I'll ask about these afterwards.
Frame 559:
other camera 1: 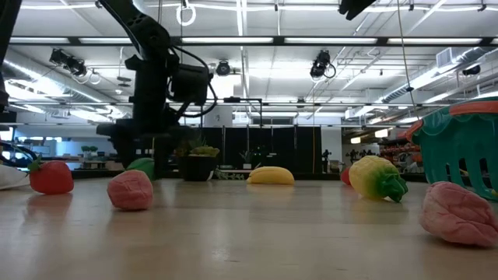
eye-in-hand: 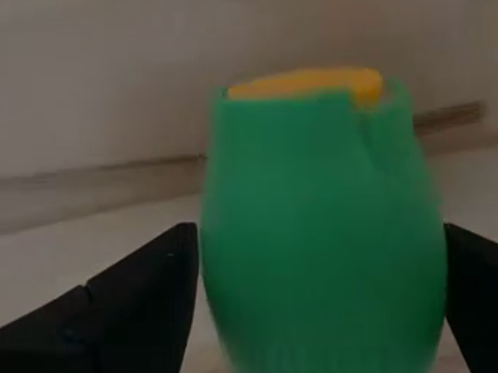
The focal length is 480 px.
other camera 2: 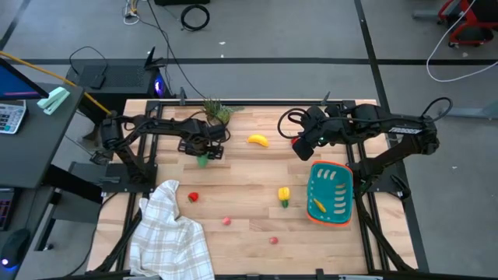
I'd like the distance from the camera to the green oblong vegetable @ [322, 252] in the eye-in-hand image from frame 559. 83 mm
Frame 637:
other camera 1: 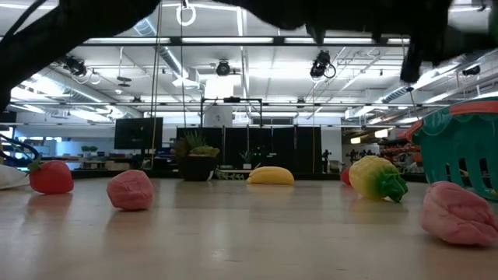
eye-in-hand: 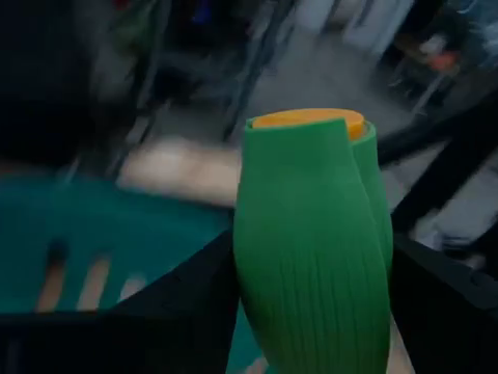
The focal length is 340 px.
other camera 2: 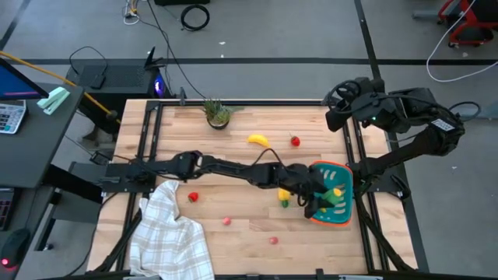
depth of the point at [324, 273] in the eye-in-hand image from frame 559 83 mm
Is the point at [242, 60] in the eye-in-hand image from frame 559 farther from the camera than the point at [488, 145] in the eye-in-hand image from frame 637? no
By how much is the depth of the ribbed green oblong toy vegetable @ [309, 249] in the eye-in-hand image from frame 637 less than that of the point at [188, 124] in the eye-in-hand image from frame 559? 41 mm
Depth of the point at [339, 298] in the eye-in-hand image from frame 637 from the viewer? 75 mm
